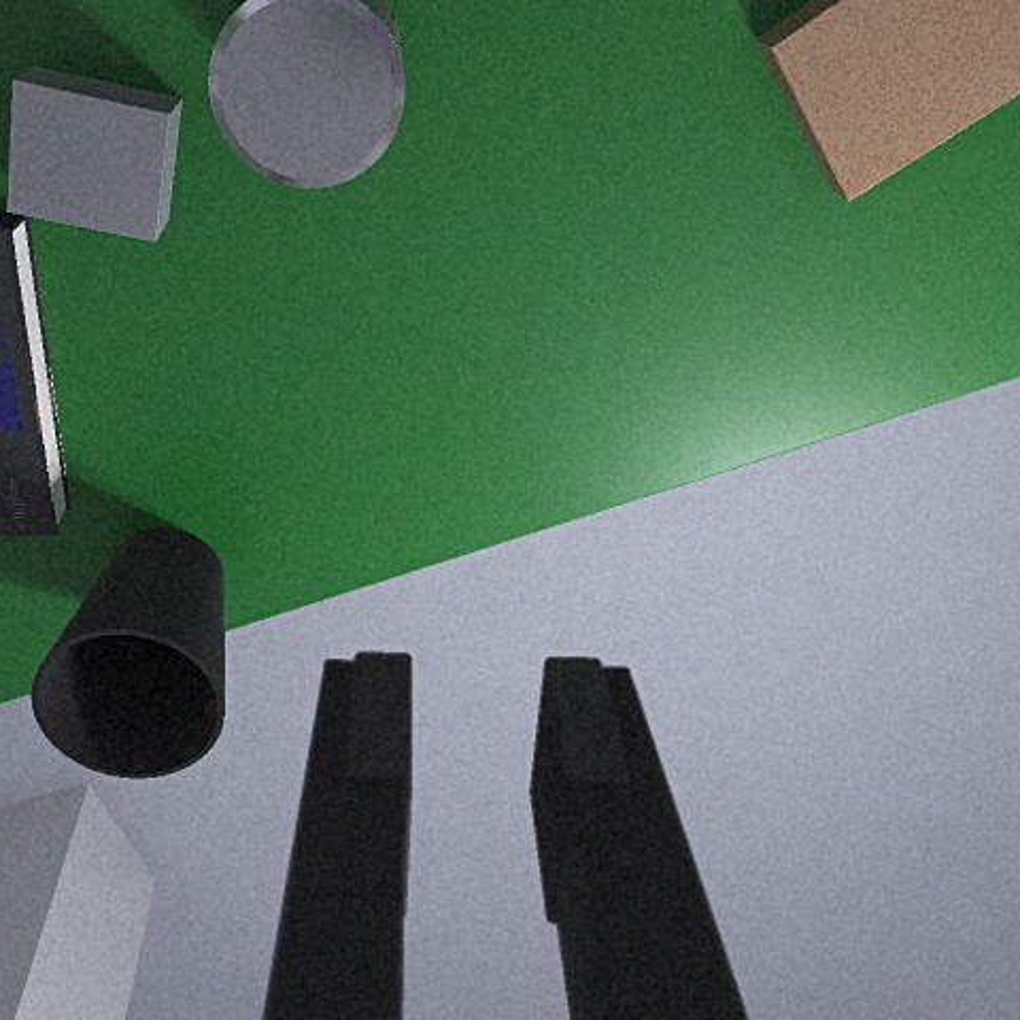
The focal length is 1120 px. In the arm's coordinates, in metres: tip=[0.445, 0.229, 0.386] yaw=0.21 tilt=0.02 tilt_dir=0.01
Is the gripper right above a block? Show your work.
Block: pixel (92, 154)
Spot straight below the gripper: (403, 92)
Gap right in the image ~ -0.130 m
Gap up in the image ~ -0.023 m
Image right, in the arm's axes = (cos(yaw), sin(yaw)) = (cos(0.21), sin(0.21)) = (0.978, 0.208)
Image up, in the arm's axes = (-sin(yaw), cos(yaw)) = (-0.208, 0.978)
Move = gap right * image right + gap up * image up = -0.130 * (0.978, 0.208) + (-0.023) * (-0.208, 0.978) = (-0.122, -0.050) m
New position = tip + move = (0.445, 0.229) + (-0.122, -0.050) = (0.323, 0.179) m
Length of the move = sqrt((-0.122)**2 + (-0.050)**2) = 0.132 m
Lined up (within 0.02 m)? 0.132 >= 0.02, so no
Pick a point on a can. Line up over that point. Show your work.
Can: pixel (309, 88)
Spot straight below the gripper: (403, 92)
Gap right in the image ~ -0.035 m
Gap up in the image ~ 0.020 m
Image right, in the arm's axes = (cos(yaw), sin(yaw)) = (cos(0.21), sin(0.21)) = (0.978, 0.208)
Image up, in the arm's axes = (-sin(yaw), cos(yaw)) = (-0.208, 0.978)
Move = gap right * image right + gap up * image up = -0.035 * (0.978, 0.208) + 0.020 * (-0.208, 0.978) = (-0.038, 0.012) m
New position = tip + move = (0.445, 0.229) + (-0.038, 0.012) = (0.407, 0.241) m
Length of the move = sqrt((-0.038)**2 + 0.012**2) = 0.040 m
Lined up before moving (within 0.02 m)? 0.040 >= 0.02, so no
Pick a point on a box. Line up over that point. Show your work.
Box: pixel (910, 73)
Spot straight below the gripper: (403, 92)
Gap right in the image ~ 0.211 m
Gap up in the image ~ 0.017 m
Image right, in the arm's axes = (cos(yaw), sin(yaw)) = (cos(0.21), sin(0.21)) = (0.978, 0.208)
Image up, in the arm's axes = (-sin(yaw), cos(yaw)) = (-0.208, 0.978)
Move = gap right * image right + gap up * image up = 0.211 * (0.978, 0.208) + 0.017 * (-0.208, 0.978) = (0.203, 0.061) m
New position = tip + move = (0.445, 0.229) + (0.203, 0.061) = (0.648, 0.290) m
Length of the move = sqrt(0.203**2 + 0.061**2) = 0.212 m
Lined up before moving (within 0.02 m)? 0.212 >= 0.02, so no
